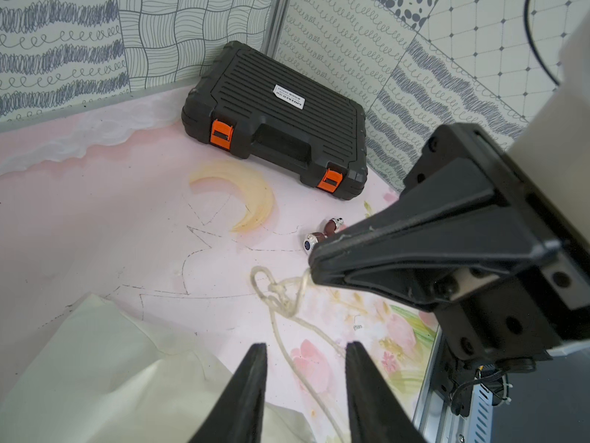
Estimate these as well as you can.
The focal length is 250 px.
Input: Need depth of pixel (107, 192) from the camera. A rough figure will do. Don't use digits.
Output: fifteen inches
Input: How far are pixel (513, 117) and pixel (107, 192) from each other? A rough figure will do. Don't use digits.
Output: twenty-nine inches
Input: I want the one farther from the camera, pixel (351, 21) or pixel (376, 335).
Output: pixel (351, 21)
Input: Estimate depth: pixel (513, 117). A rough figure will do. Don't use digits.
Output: nineteen inches
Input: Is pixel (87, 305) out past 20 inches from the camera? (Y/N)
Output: N
